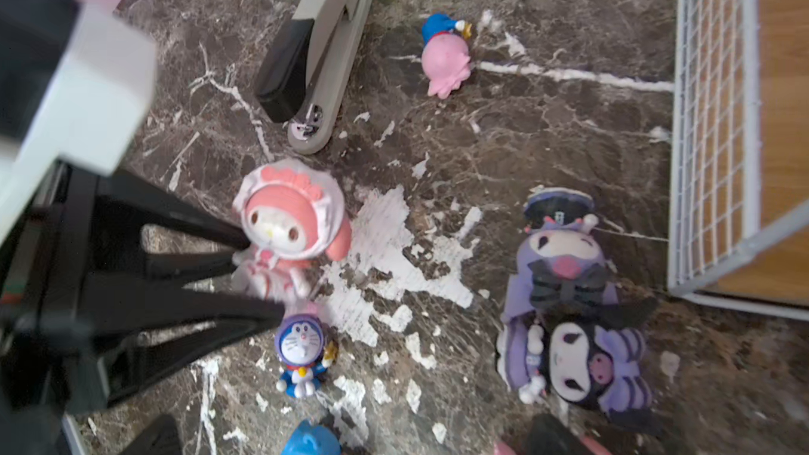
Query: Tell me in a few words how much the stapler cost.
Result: Can't tell from the photo.
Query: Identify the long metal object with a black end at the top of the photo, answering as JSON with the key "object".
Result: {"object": "stapler"}
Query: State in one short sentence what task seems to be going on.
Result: A robot gripper seems to be picking up or placing a small toy figurine.
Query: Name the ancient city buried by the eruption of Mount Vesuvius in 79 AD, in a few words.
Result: Pompeii
Query: In your own frame, how far and which ways do you need to move to touch the spot at pixel (292, 223)?
Result: left by 2.6 cm / up by 0.7 cm / forward by 8.8 cm
